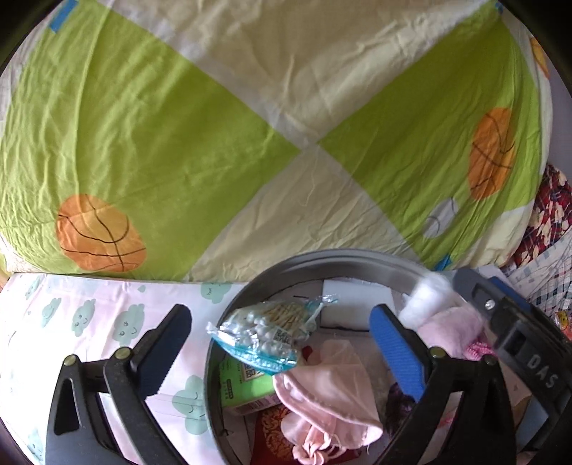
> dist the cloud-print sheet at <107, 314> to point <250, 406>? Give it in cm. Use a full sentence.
Going straight from the cloud-print sheet at <107, 314> to point <250, 406> covers 23.3 cm.
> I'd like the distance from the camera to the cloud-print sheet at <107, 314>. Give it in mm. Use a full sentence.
Seen from the camera, the cloud-print sheet at <107, 314> lies at a depth of 217 mm.
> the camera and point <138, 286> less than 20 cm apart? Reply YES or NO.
NO
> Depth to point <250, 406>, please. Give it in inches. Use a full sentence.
From where the picture was taken, point <250, 406> is about 4.9 in away.
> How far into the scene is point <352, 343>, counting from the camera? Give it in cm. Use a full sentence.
Point <352, 343> lies at roughly 20.1 cm from the camera.
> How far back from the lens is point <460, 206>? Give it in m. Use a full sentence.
From the lens, point <460, 206> is about 0.237 m away.
